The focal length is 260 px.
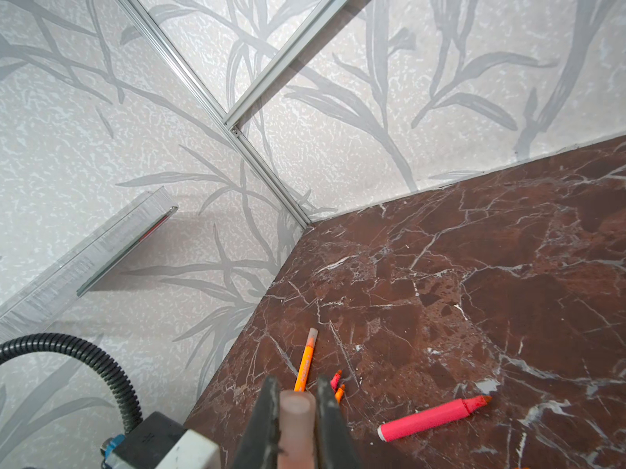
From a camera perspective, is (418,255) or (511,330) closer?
(511,330)

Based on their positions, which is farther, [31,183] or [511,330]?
[31,183]

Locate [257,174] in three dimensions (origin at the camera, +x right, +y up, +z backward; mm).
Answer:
(-186, 180, -845)

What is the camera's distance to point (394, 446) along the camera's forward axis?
301mm

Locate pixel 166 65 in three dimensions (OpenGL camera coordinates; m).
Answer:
(-0.405, 0.433, -0.695)

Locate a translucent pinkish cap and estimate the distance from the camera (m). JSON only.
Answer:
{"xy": [296, 426], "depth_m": 0.078}

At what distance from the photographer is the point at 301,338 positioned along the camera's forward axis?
1.697 ft

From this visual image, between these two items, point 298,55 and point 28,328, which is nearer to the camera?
point 28,328

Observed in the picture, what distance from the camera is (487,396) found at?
0.277 m

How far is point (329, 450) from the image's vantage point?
0.062 m

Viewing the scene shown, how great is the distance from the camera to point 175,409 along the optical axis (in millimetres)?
612

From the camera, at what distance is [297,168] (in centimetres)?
79.4

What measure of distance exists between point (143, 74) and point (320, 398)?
0.847 metres

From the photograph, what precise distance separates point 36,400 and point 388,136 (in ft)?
2.841

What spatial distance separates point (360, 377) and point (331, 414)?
0.349m

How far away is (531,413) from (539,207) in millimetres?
268

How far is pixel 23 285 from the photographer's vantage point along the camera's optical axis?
0.463 meters

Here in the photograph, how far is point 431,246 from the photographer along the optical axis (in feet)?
1.568
